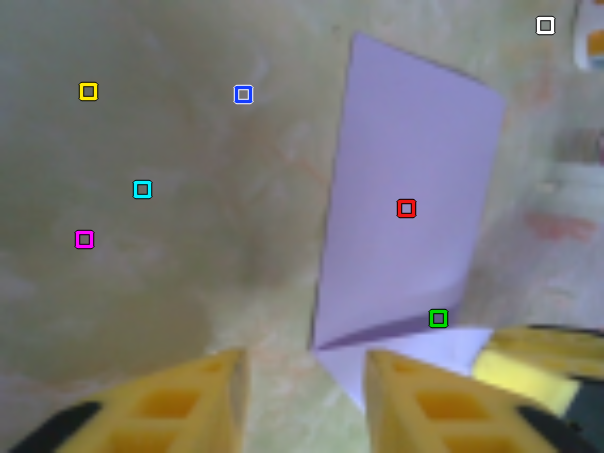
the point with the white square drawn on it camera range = 18.8 centimetres
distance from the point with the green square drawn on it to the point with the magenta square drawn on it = 15.9 centimetres
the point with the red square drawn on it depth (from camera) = 14.3 centimetres
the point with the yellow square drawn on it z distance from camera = 6.9 centimetres
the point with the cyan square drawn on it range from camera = 7.9 centimetres
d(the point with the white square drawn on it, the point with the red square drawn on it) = 13.6 centimetres
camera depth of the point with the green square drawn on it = 18.1 centimetres
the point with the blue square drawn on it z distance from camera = 9.0 centimetres
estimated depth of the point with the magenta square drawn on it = 7.4 centimetres
